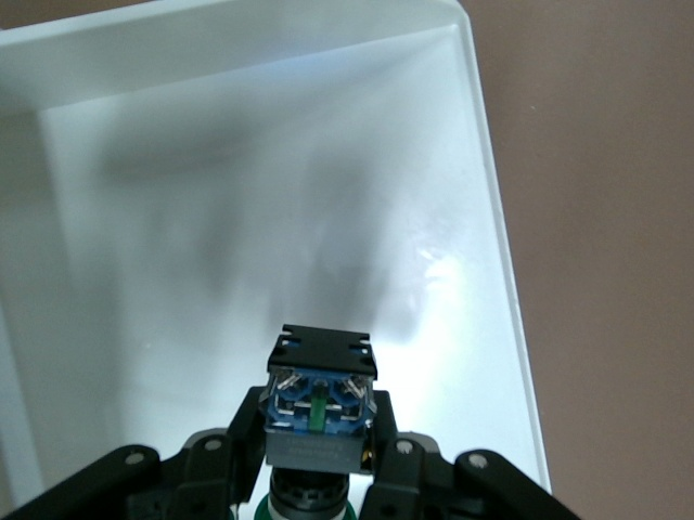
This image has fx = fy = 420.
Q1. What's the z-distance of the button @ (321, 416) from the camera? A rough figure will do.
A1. 13 cm

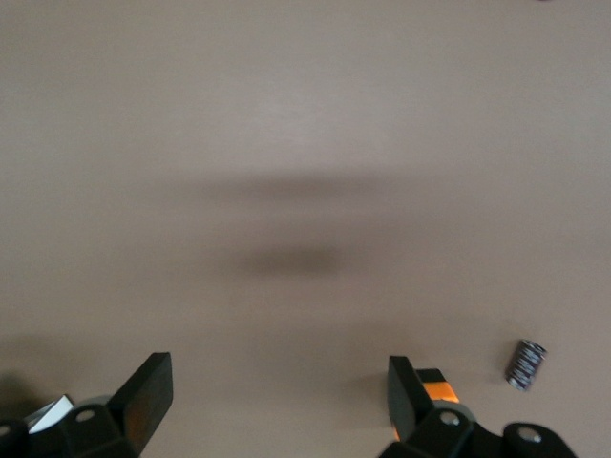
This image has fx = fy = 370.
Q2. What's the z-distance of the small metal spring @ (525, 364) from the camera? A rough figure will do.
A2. 49 cm

